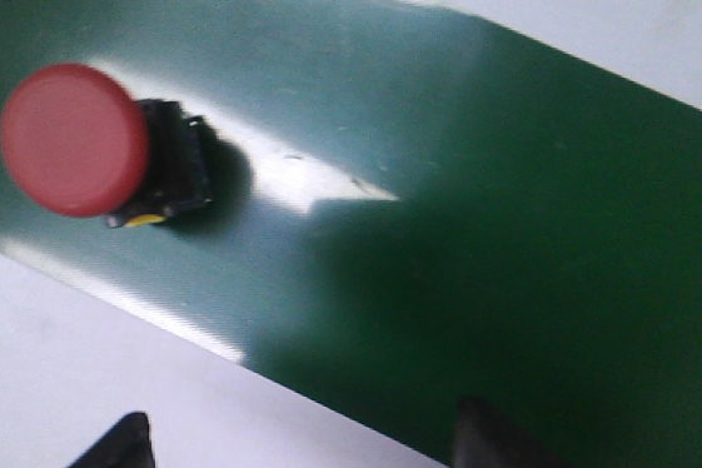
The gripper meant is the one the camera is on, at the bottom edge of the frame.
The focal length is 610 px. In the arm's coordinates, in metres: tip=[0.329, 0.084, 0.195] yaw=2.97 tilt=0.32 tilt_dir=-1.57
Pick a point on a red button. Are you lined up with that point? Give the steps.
Red button: at (90, 143)
Where the gripper would land: (327, 360)
Offset right in the image ≈ -0.058 m
Offset up in the image ≈ 0.068 m
Image right, in the arm's axes = (cos(yaw), sin(yaw)) = (cos(2.97), sin(2.97)) = (-0.985, 0.171)
Image up, in the arm's axes = (-sin(yaw), cos(yaw)) = (-0.171, -0.985)
Move = offset right · image right + offset up · image up = -0.058 · (-0.985, 0.171) + 0.068 · (-0.171, -0.985) = (0.046, -0.077) m
New position = tip + move = (0.329, 0.084) + (0.046, -0.077) = (0.375, 0.007) m
Length of the move = √(0.046² + (-0.077)²) = 0.090 m
Lined up (within 0.02 m)? 0.090 ≥ 0.02, so no
